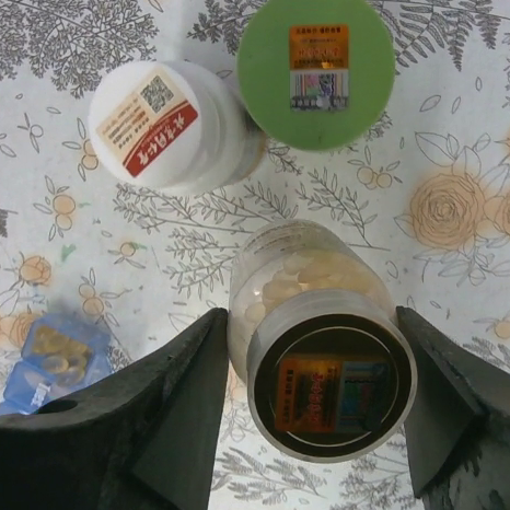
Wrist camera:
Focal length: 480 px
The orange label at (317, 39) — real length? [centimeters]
End to end, the orange label at (317, 39) spans about 1.8 centimeters.
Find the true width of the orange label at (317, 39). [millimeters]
For the orange label at (317, 39), the width is 12 millimeters.
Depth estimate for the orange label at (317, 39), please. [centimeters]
The orange label at (317, 39) sits 14.4 centimeters from the camera.
